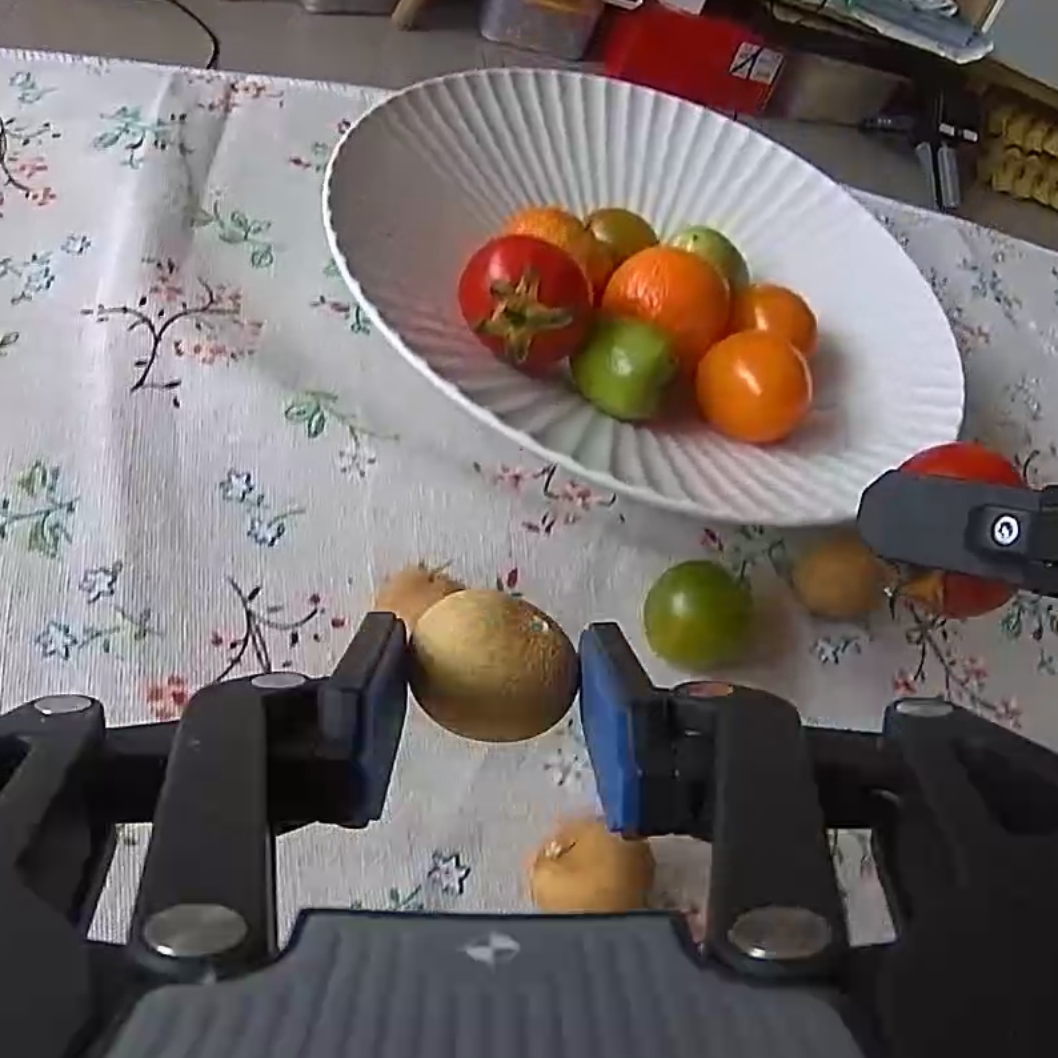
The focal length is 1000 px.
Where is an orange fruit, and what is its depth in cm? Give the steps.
Position in the image: (753, 376)
Endpoints: (705, 354), (801, 418)
Apparent span = sqrt((801 - 705)**2 + (418 - 354)**2) = 115 px
Physical span ~ 3.2 cm
Distance = focal length * physical span / apparent span = 1000 * 3.2 / 115 = 27.8 cm
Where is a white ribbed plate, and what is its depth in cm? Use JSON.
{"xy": [441, 160], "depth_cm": 31.8}
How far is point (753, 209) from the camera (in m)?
0.353
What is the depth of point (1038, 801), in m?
0.076
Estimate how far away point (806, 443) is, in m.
0.275
